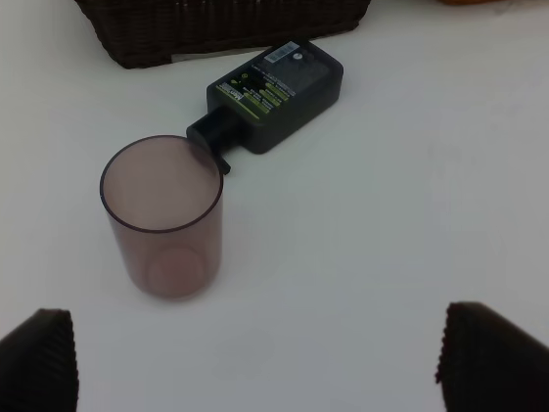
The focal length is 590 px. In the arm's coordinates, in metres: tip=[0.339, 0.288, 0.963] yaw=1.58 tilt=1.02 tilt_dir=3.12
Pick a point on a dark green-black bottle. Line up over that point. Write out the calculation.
Dark green-black bottle: pixel (270, 95)
Where the gripper would land: below the picture
Error right in the picture ≈ 0.032 m
Error up in the picture ≈ 0.271 m
Picture right, in the arm's axes = (cos(yaw), sin(yaw)) = (cos(1.58), sin(1.58)) = (-0.009, 1.000)
Picture up, in the arm's axes = (-sin(yaw), cos(yaw)) = (-1.000, -0.009)
Move = error right × picture right + error up × picture up = 0.032 × (-0.009, 1.000) + 0.271 × (-1.000, -0.009) = (-0.271, 0.030) m
New position = tip + move = (0.339, 0.288) + (-0.271, 0.030) = (0.068, 0.318) m
Length of the move = √((-0.271)² + 0.030²) = 0.273 m
Lined up to begin with (within 0.02 m)? 0.273 ≥ 0.02, so no
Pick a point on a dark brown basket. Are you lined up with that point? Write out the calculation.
Dark brown basket: pixel (217, 11)
Where the gripper would land: below the picture
Error right in the picture ≈ -0.010 m
Error up in the picture ≈ 0.354 m
Picture right, in the arm's axes = (cos(yaw), sin(yaw)) = (cos(1.58), sin(1.58)) = (-0.009, 1.000)
Picture up, in the arm's axes = (-sin(yaw), cos(yaw)) = (-1.000, -0.009)
Move = error right × picture right + error up × picture up = -0.010 × (-0.009, 1.000) + 0.354 × (-1.000, -0.009) = (-0.354, -0.013) m
New position = tip + move = (0.339, 0.288) + (-0.354, -0.013) = (-0.015, 0.275) m
Length of the move = √((-0.354)² + (-0.013)²) = 0.354 m
Lined up (within 0.02 m)? 0.354 ≥ 0.02, so no
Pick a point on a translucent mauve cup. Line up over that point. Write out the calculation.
Translucent mauve cup: pixel (162, 217)
Where the gripper would land: below the picture
Error right in the picture ≈ -0.044 m
Error up in the picture ≈ 0.159 m
Picture right, in the arm's axes = (cos(yaw), sin(yaw)) = (cos(1.58), sin(1.58)) = (-0.009, 1.000)
Picture up, in the arm's axes = (-sin(yaw), cos(yaw)) = (-1.000, -0.009)
Move = error right × picture right + error up × picture up = -0.044 × (-0.009, 1.000) + 0.159 × (-1.000, -0.009) = (-0.159, -0.045) m
New position = tip + move = (0.339, 0.288) + (-0.159, -0.045) = (0.180, 0.243) m
Length of the move = √((-0.159)² + (-0.045)²) = 0.165 m
Lined up to begin with (within 0.02 m)? 0.165 ≥ 0.02, so no
